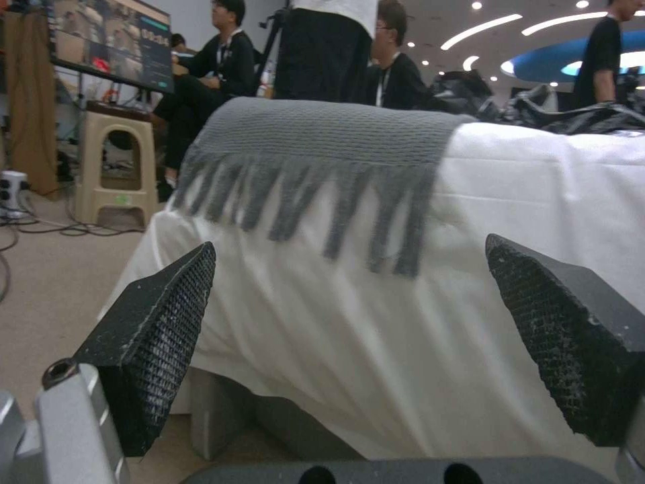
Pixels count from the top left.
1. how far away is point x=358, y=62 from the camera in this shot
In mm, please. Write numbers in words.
One thousand four hundred thirty-one millimetres.
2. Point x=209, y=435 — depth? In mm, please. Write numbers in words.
Seven hundred thirty-eight millimetres.
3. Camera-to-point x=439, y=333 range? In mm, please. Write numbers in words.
Three hundred eighty-five millimetres.
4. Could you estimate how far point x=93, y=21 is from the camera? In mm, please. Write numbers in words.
Two thousand fifty-two millimetres.
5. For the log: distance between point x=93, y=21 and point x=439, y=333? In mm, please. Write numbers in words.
Two thousand five hundred seventy-two millimetres.
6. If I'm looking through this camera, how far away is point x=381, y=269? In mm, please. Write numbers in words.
Four hundred twenty-six millimetres.
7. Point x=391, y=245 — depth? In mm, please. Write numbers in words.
Four hundred twenty millimetres.
